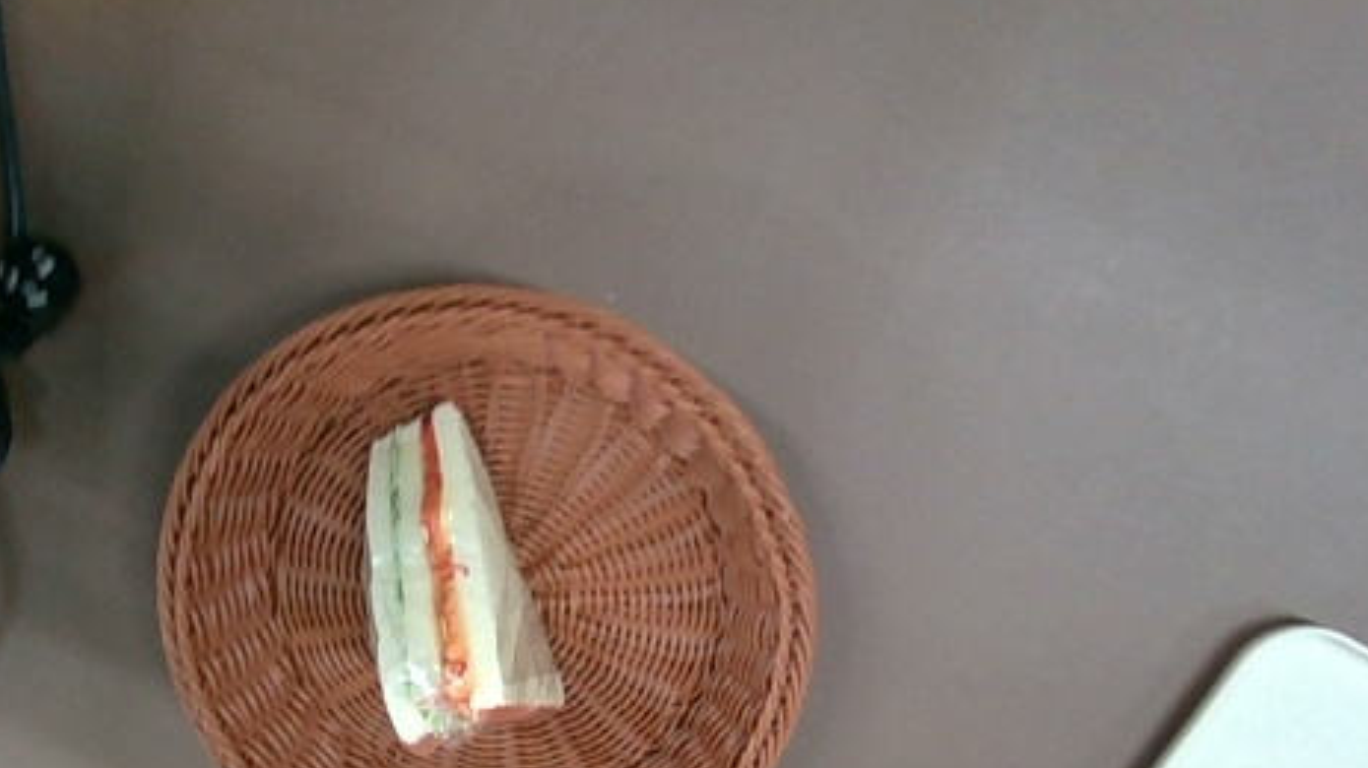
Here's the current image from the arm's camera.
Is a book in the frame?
No
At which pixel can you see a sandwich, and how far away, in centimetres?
[447, 586], 46.1 cm
